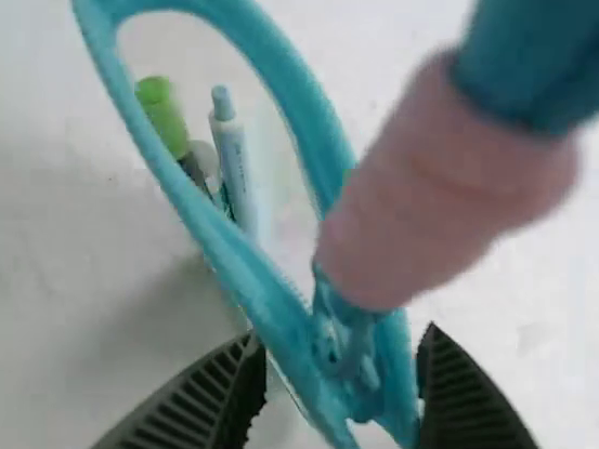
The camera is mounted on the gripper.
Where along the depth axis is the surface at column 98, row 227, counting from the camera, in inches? 10.8
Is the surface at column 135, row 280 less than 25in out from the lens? Yep.
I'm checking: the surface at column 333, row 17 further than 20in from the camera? Nope.
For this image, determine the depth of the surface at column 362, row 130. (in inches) 12.3
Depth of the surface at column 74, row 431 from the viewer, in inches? 10.3
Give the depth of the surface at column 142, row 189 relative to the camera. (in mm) 281
